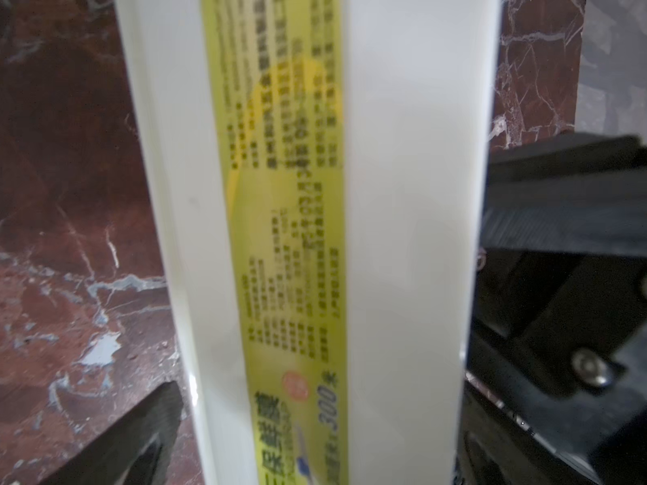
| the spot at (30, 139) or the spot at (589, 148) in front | spot at (589, 148) |
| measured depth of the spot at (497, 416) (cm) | 7.7 |
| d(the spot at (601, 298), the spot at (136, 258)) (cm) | 18.8 |
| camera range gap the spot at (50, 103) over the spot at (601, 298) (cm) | 5.5 |
